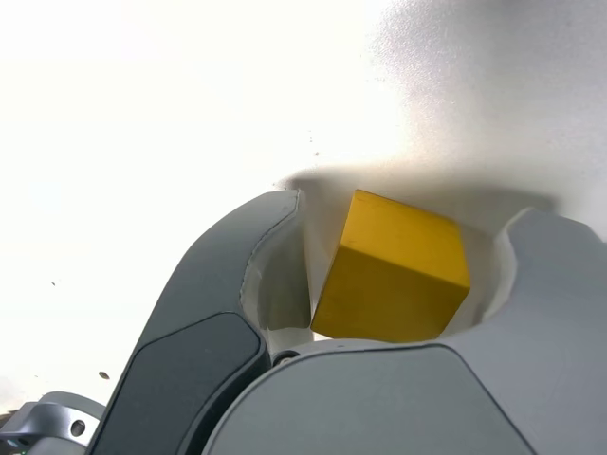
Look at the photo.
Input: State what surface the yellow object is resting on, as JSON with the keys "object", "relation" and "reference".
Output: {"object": "yellow object", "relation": "on", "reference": "white surface"}
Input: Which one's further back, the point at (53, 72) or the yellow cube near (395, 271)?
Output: point at (53, 72)
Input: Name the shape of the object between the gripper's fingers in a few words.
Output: a cube
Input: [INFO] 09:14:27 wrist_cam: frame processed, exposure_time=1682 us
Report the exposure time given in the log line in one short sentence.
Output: The exposure time was 1682 us.
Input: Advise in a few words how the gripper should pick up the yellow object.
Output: Close both fingers on opposite sides
